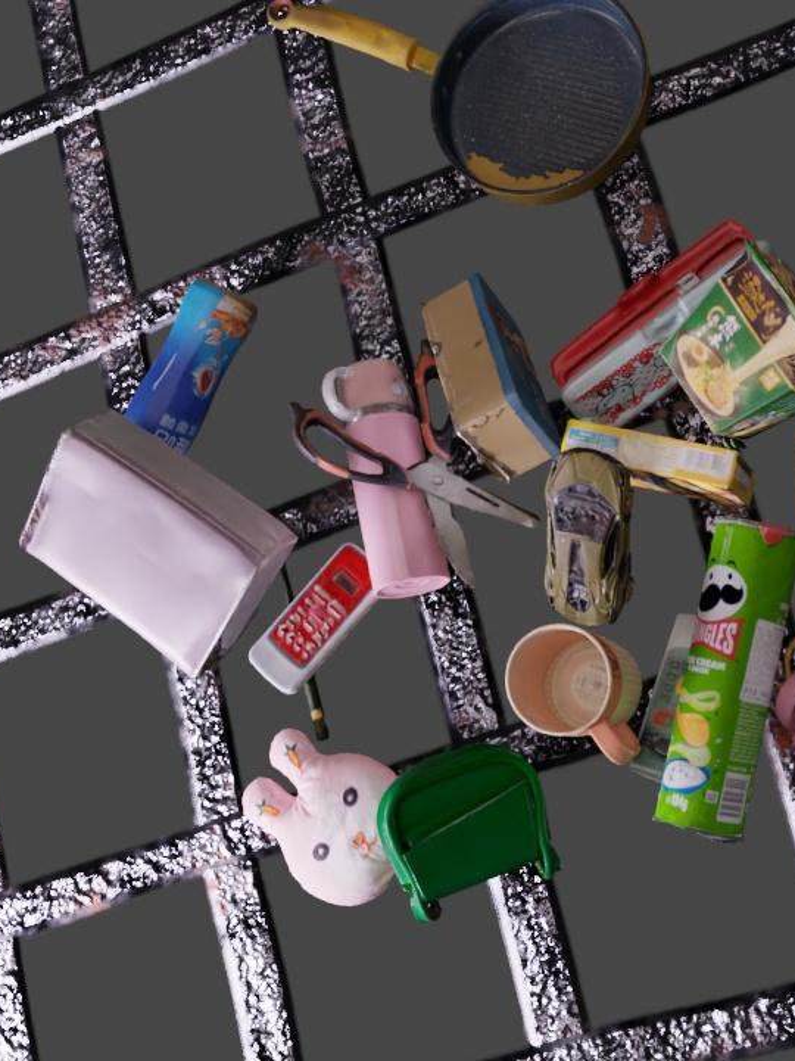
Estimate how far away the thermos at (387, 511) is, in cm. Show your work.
Edges: (360, 360), (422, 594)
Actual size across the view: about 20.4 cm
Size in pixels = sqrt((422 - 360)^2 + (594 - 360)^2) = 242 px
Focal length: about 1350 px
Distance = focal length * actual size / size in pixels = 1350 * 20.4 / 242 = 113.8 cm
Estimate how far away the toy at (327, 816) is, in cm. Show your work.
Edges: (311, 739), (311, 895)
Actual size across the view: about 12.9 cm
Size in pixels = 895 - 739 = 156 px
Distance = focal length * actual size / size in pixels = 1350 * 12.9 / 156 = 111.6 cm
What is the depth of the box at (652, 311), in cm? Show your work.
Edges: (567, 408), (754, 236)
Actual size across the view: about 20.3 cm
Size in pixels = sqrt((754 - 567)^2 + (408 - 236)^2) = 254 px
Distance = focal length * actual size / size in pixels = 1350 * 20.3 / 254 = 107.9 cm
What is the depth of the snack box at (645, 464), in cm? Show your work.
Edges: (561, 442), (753, 482)
Actual size across the view: about 15.5 cm
Size in pixels = sqrt((753 - 561)^2 + (482 - 442)^2) = 196 px
Distance = focal length * actual size / size in pixels = 1350 * 15.5 / 196 = 106.8 cm
